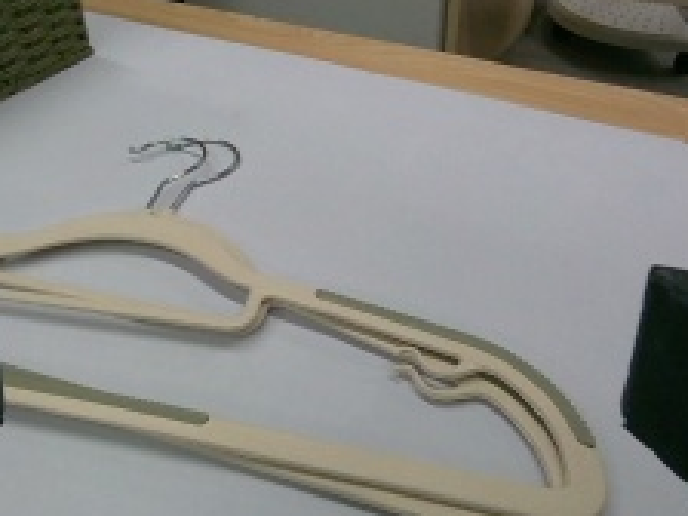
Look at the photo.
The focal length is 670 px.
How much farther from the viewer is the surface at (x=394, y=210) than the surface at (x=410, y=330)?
approx. 2.8 inches
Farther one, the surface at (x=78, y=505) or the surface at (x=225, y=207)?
the surface at (x=225, y=207)
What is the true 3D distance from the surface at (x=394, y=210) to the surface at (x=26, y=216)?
approx. 8.0 inches
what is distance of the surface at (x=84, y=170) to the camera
approx. 15.3 inches
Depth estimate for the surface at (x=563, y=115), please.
approx. 18.5 inches
